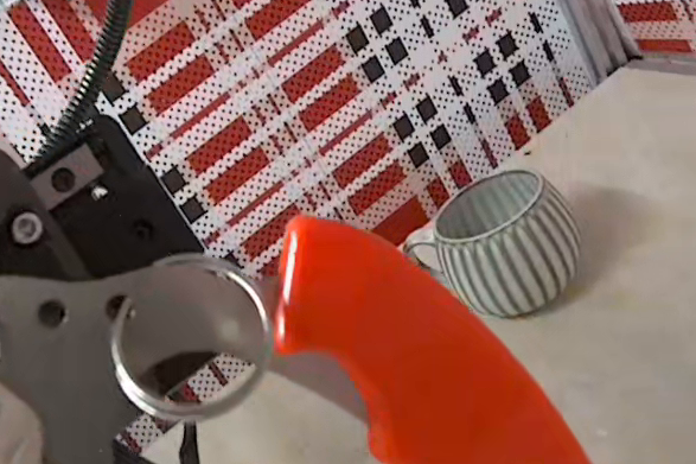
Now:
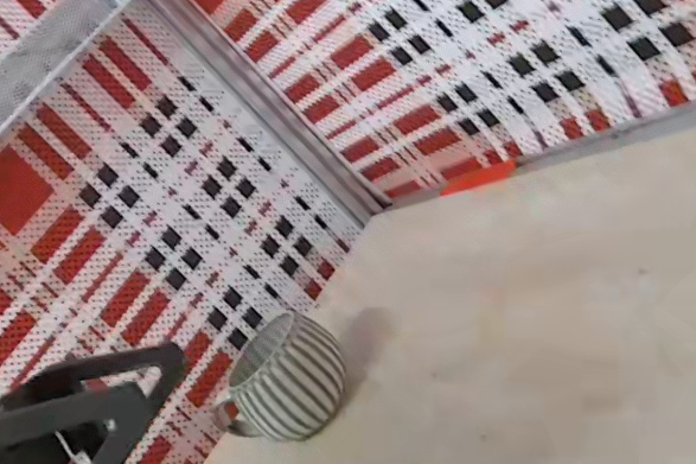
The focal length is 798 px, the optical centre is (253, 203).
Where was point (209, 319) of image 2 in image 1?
[394, 125]
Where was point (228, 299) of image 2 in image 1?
[421, 109]
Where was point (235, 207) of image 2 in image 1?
[461, 4]
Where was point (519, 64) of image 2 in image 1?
out of view
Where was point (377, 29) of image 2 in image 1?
out of view
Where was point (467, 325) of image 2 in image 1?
out of view
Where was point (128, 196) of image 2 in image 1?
out of view
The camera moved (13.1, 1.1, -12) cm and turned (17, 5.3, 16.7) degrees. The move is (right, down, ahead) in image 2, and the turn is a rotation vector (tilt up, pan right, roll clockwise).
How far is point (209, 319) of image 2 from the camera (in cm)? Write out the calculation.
Same point in image 1: (394, 125)
Lens distortion: small
With the camera's turn undone = (394, 125) rotated by (-17, -5.3, -16.7) degrees = (327, 334)
Parallax in x = 327 - 209 = 118 px
Pixels from centre = 327 - 253 = 74 px
Depth = (focal length · move right - pixels from centre · move ahead) / parallax = (798 · 13.1 - 74 · (-12)) / 118 = (10453.8 - (-888)) / 118 = 11341.8 / 118 = 96.1 cm
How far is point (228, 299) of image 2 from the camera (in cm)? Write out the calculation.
Same point in image 1: (421, 109)
Lens distortion: small
With the camera's turn undone = (421, 109) rotated by (-17, -5.3, -16.7) degrees = (347, 311)
Parallax in x = 347 - 228 = 119 px
Pixels from centre = 347 - 253 = 94 px
Depth = (focal length · move right - pixels from centre · move ahead) / parallax = (798 · 13.1 - 94 · (-12)) / 119 = (10453.8 - (-1128)) / 119 = 11581.8 / 119 = 97.3 cm
